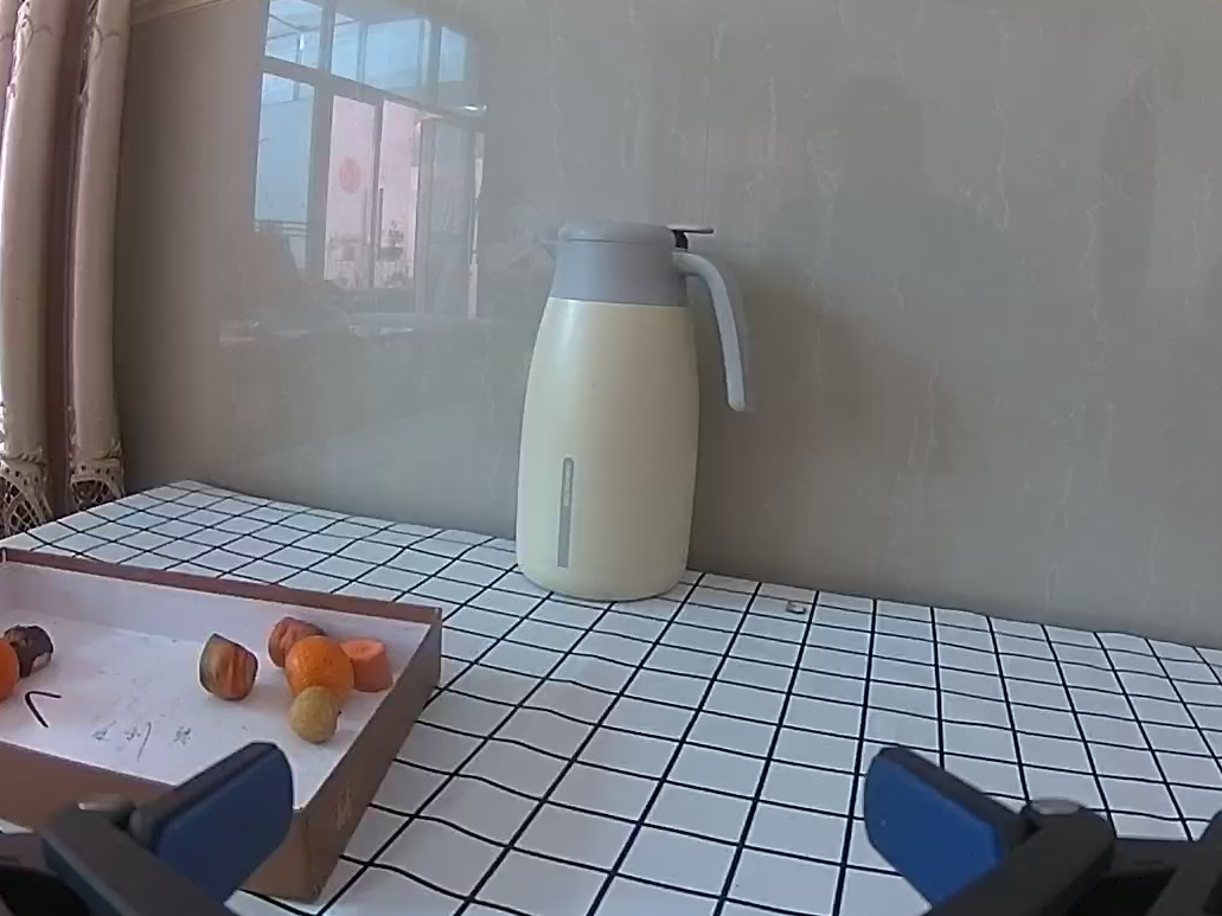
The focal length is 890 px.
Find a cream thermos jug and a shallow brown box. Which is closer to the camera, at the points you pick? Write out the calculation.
Cream thermos jug: pixel (611, 415), depth ~ 61.7 cm
Shallow brown box: pixel (356, 788), depth ~ 36.8 cm
Depths: 36.8 < 61.7
Answer: shallow brown box
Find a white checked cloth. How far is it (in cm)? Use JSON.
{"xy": [842, 747], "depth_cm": 46.9}
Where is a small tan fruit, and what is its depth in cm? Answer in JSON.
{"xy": [314, 717], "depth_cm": 42.8}
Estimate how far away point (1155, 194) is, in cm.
54.9
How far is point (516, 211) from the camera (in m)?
0.729
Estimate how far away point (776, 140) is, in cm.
64.3
